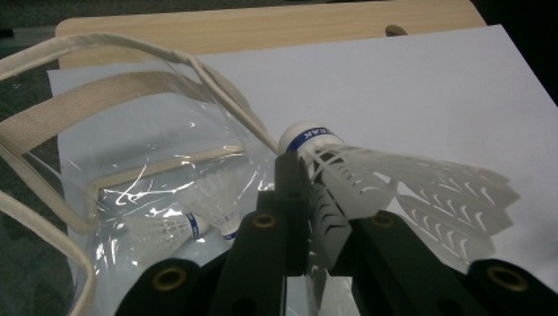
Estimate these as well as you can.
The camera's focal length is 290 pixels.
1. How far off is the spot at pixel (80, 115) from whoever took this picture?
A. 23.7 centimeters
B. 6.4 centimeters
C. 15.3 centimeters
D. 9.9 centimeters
A. 23.7 centimeters
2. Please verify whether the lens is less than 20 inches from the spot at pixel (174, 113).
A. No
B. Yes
B. Yes
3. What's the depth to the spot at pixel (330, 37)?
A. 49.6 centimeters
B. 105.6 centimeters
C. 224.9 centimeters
A. 49.6 centimeters
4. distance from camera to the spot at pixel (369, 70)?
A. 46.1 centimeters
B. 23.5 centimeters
A. 46.1 centimeters
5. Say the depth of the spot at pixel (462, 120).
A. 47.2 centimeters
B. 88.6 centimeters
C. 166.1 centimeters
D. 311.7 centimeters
A. 47.2 centimeters
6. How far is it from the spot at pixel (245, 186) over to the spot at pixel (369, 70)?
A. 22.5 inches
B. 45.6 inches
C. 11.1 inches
C. 11.1 inches
